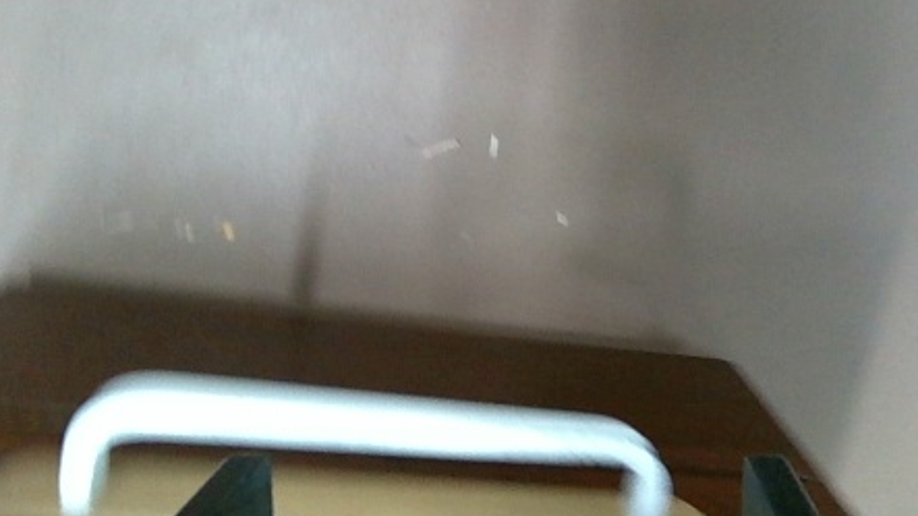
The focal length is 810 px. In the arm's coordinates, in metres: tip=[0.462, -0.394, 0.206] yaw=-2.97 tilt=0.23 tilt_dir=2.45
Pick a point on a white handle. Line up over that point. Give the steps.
White handle: pixel (150, 407)
Going straight down, the gripper lands at: (467, 192)
Gap right in the picture: about -0.090 m
Gap up in the picture: about -0.009 m
Picture right, in the arm's axes = (cos(yaw), sin(yaw)) = (cos(-2.97), sin(-2.97)) = (-0.985, -0.171)
Picture up, in the arm's axes = (-sin(yaw), cos(yaw)) = (0.171, -0.985)
Move = gap right * picture right + gap up * picture up = -0.090 * (-0.985, -0.171) + (-0.009) * (0.171, -0.985) = (0.087, 0.024) m
New position = tip + move = (0.462, -0.394) + (0.087, 0.024) = (0.549, -0.370) m
Length of the move = sqrt(0.087^2 + 0.024^2) = 0.090 m
Already lined up (within 0.02 m)? 0.090 >= 0.02, so no
